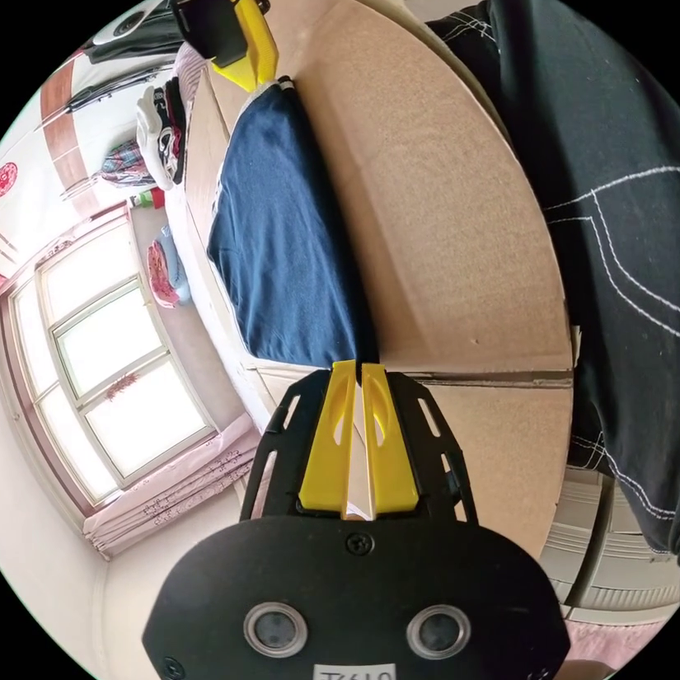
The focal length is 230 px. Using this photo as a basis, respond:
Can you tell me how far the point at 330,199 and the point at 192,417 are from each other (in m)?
3.306

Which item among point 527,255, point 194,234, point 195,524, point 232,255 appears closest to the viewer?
point 527,255

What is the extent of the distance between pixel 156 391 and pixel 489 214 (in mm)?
3425

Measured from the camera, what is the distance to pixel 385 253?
209 millimetres

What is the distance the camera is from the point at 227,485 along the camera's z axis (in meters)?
2.410

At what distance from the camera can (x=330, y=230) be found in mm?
216

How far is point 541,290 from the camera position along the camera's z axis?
12.0 centimetres

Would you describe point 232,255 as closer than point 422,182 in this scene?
No

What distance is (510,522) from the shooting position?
19.4cm

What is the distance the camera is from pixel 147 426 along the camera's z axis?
7.515 ft

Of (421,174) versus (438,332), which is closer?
(421,174)

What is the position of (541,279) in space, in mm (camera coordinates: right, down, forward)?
(133, -44, 117)

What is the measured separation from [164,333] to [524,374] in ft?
10.247

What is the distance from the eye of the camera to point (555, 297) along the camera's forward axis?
0.372 ft

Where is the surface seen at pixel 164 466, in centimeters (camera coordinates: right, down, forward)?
(-228.4, 152.7, 219.2)

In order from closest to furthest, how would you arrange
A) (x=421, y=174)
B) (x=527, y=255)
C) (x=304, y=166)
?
(x=527, y=255) < (x=421, y=174) < (x=304, y=166)

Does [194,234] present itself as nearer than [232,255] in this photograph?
No

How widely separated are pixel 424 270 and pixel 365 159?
11.5 cm

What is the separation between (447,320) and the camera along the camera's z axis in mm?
190

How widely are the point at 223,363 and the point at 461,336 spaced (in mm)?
2670

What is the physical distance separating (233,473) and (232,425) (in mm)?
650

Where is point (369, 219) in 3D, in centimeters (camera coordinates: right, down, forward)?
(2.7, -11.4, 20.4)

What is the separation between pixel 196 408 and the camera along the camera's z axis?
2642 mm
